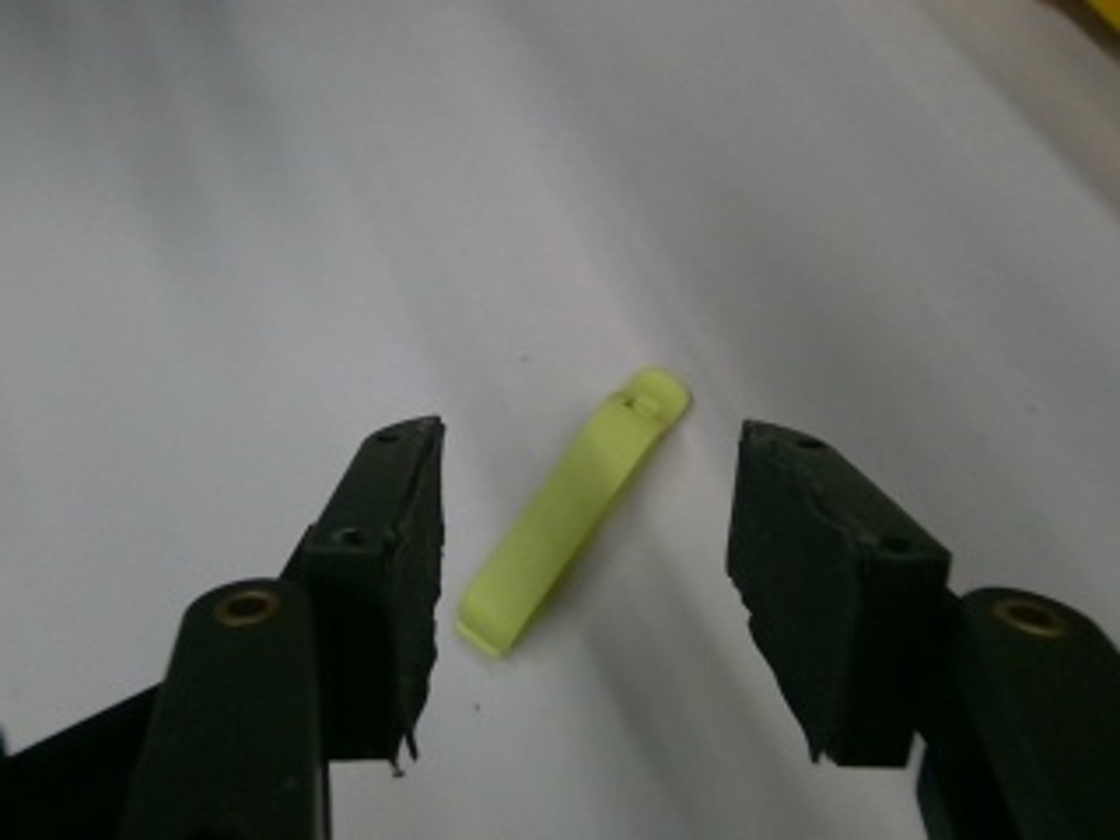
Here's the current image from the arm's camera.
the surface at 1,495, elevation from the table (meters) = 0.000
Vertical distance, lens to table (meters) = 0.158
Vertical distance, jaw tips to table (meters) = 0.050
